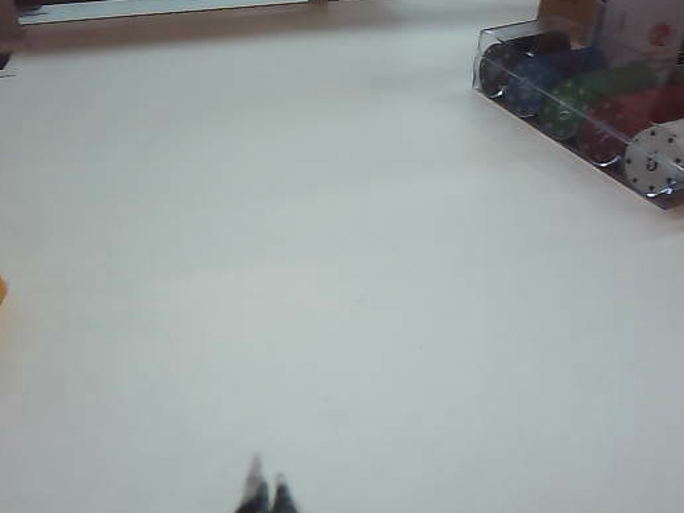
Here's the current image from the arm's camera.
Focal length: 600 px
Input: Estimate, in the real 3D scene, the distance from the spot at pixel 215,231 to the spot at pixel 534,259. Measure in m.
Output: Roughly 0.180 m
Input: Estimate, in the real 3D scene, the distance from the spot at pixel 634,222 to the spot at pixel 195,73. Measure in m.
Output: Roughly 0.385 m
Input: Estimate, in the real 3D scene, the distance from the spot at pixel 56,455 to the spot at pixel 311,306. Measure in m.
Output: Roughly 0.128 m
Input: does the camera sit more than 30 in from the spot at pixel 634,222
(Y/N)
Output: N
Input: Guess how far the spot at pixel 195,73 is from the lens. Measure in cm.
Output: Roughly 54.3 cm
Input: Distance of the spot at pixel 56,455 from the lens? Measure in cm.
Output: Roughly 23.0 cm
